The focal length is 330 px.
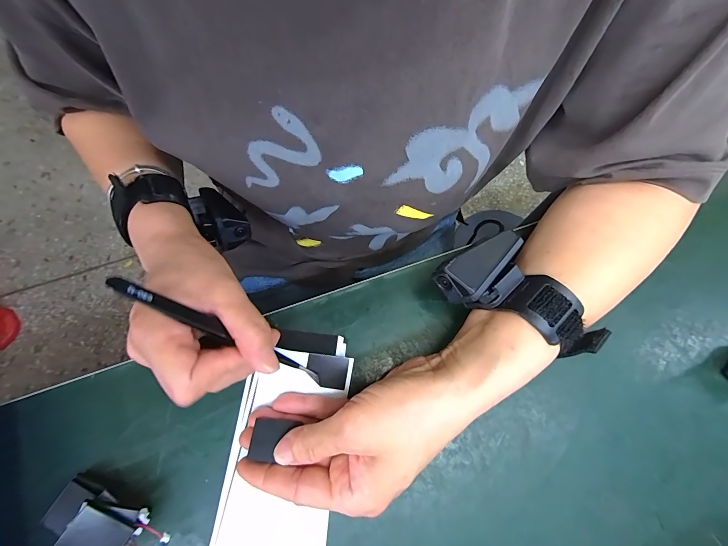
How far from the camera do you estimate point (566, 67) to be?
20.4 centimetres

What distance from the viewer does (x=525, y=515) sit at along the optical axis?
225 mm

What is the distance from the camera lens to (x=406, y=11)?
16.5 centimetres

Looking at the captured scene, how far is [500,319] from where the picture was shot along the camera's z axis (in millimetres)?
209

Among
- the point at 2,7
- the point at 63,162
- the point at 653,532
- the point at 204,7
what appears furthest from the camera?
the point at 63,162

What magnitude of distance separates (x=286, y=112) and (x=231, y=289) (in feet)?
0.387

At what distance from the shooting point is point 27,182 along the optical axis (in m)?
1.082

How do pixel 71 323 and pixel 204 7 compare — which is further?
pixel 71 323

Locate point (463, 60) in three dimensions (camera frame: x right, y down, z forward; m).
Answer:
(0.054, -0.117, 0.181)

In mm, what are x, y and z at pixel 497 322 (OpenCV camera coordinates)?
(85, 32, 208)

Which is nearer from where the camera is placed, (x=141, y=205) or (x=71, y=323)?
(x=141, y=205)

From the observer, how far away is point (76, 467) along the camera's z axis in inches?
8.85

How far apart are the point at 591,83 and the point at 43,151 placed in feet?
5.254

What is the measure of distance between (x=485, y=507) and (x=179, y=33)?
0.346 meters

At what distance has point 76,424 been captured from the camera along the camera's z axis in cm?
23.6

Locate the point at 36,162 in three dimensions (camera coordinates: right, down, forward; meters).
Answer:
(-1.121, -0.379, 1.128)

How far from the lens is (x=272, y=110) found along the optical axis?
20.9 centimetres

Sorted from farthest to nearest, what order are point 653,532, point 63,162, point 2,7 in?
point 63,162, point 653,532, point 2,7

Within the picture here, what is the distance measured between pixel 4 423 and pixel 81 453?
2.39 inches

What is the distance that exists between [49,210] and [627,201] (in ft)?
4.839

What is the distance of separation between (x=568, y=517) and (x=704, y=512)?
0.321 feet

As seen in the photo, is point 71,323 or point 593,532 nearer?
point 593,532

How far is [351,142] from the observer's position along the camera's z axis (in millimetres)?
225
